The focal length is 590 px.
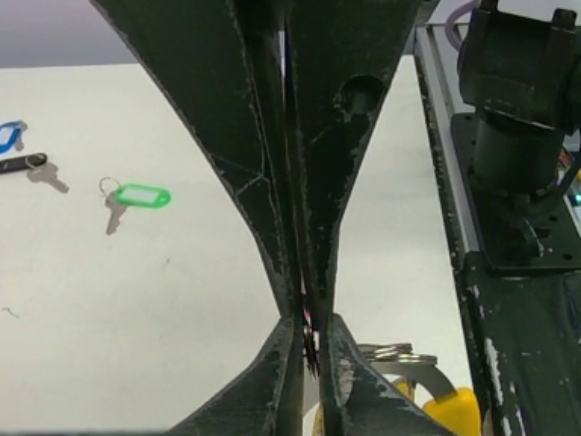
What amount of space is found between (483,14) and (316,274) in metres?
0.29

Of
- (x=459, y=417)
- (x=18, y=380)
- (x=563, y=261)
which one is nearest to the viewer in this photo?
(x=459, y=417)

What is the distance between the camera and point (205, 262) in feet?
1.43

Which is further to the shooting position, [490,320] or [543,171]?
[543,171]

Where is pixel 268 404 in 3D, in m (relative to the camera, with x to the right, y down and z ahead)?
(-0.003, 0.028, 0.087)

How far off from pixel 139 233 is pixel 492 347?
273 millimetres

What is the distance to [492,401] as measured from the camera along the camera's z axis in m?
0.33

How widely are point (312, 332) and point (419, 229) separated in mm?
328

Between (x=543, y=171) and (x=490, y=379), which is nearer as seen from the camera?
(x=490, y=379)

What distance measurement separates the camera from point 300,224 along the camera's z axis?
128 mm

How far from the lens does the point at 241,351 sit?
37.1cm

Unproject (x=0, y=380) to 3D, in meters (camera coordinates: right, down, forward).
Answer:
(-0.180, 0.102, 0.370)

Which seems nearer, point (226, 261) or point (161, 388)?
point (161, 388)

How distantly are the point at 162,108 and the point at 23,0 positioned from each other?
256 millimetres

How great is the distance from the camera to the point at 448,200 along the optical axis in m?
0.47

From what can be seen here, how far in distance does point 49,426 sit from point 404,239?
0.870 ft

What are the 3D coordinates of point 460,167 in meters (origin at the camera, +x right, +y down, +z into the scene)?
(0.141, -0.042, 0.485)

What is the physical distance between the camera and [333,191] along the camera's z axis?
0.12m

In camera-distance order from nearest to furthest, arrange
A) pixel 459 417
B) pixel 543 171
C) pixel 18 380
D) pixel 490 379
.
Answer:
1. pixel 459 417
2. pixel 490 379
3. pixel 18 380
4. pixel 543 171

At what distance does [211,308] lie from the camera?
1.314 feet

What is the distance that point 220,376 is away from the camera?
0.36 metres

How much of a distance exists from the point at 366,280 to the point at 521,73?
6.59 inches

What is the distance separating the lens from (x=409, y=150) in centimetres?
52.0
